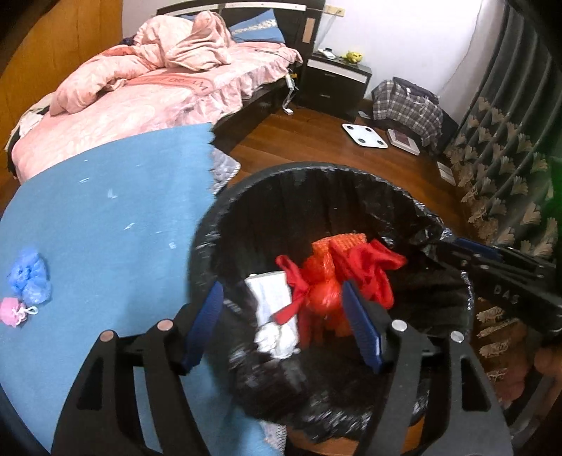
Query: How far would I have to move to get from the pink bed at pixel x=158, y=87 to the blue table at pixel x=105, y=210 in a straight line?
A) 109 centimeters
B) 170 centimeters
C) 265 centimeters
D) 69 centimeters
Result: D
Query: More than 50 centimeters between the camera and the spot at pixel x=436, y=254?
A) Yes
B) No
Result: B
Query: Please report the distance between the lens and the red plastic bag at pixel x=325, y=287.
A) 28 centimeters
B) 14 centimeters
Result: A
